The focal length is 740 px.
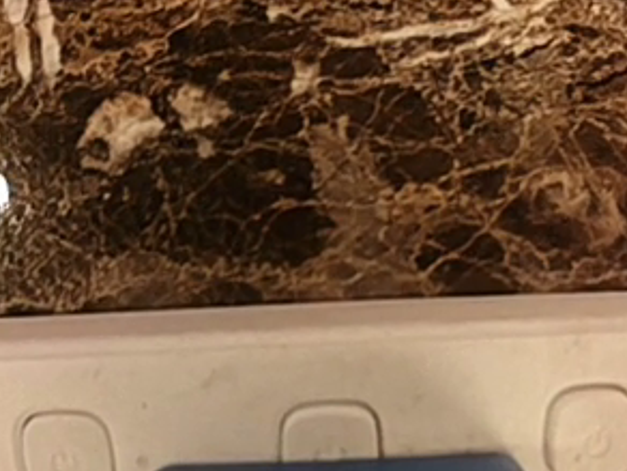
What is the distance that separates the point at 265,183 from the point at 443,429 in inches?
2.17

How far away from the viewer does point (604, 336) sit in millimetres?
107

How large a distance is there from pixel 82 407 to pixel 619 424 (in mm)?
84

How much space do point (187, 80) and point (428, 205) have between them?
5.0 centimetres

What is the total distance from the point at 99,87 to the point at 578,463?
107 millimetres

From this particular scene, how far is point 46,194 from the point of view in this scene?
134 mm

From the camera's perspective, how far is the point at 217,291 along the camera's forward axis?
0.136 m

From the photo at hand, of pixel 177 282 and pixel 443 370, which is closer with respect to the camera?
pixel 443 370

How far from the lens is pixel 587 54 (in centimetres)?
13.4

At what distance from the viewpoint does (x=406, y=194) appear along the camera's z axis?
135mm

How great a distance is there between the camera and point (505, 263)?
0.449 feet

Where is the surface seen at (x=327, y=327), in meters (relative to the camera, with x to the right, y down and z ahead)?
(0.002, 0.014, 0.108)

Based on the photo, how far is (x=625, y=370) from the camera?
107 millimetres

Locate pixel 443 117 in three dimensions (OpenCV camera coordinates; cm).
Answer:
(2.4, -2.2, 13.4)

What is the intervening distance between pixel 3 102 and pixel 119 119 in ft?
0.079

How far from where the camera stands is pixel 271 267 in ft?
0.445

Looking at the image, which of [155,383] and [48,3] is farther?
[48,3]

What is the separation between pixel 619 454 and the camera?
10.8 cm

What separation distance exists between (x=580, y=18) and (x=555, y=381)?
7.1 cm

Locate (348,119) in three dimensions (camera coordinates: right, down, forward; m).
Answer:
(0.006, -0.021, 0.134)

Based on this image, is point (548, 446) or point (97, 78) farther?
point (97, 78)
